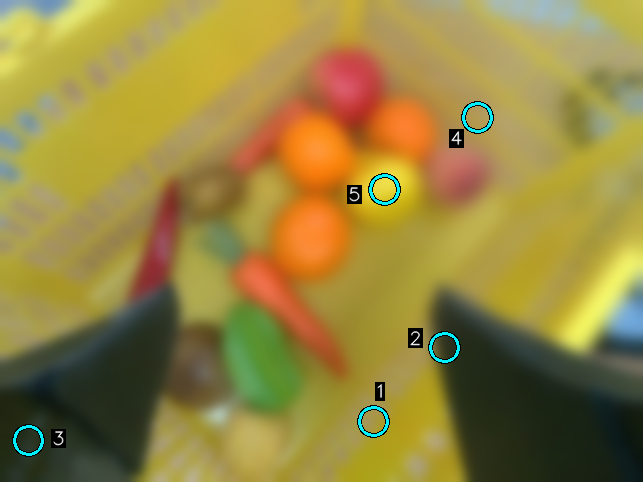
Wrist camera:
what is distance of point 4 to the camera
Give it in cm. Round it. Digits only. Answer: 42
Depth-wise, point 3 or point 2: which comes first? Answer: point 3
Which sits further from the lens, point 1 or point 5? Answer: point 5
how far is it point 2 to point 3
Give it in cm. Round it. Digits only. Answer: 11
